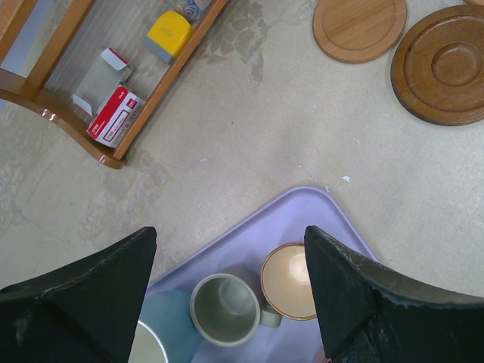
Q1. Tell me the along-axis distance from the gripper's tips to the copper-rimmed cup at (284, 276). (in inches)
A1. 1.5 inches

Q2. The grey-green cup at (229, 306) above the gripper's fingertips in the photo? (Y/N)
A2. N

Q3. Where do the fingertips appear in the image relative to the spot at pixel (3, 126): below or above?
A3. below

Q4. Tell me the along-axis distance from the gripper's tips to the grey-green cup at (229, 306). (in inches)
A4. 1.3 inches

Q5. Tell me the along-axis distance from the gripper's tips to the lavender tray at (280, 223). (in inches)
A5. 3.8 inches

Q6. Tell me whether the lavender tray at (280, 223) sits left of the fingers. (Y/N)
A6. N

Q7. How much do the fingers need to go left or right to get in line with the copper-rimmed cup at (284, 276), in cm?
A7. 4.4 centimeters right

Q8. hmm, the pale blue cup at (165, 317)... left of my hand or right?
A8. left

